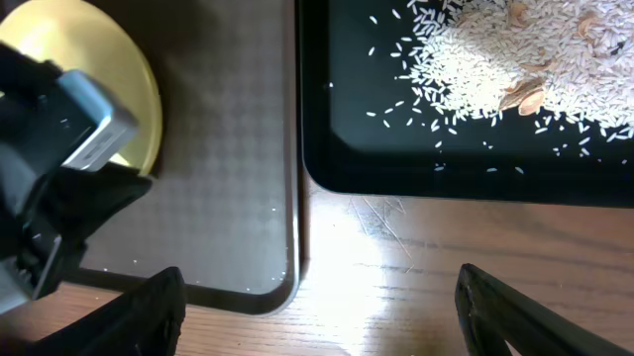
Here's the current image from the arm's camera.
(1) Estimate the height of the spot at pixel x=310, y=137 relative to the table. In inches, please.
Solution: Its height is 0.6 inches.
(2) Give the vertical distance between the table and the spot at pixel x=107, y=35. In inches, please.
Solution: It's 0.0 inches up.
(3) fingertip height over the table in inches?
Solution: The drop is 6.3 inches.
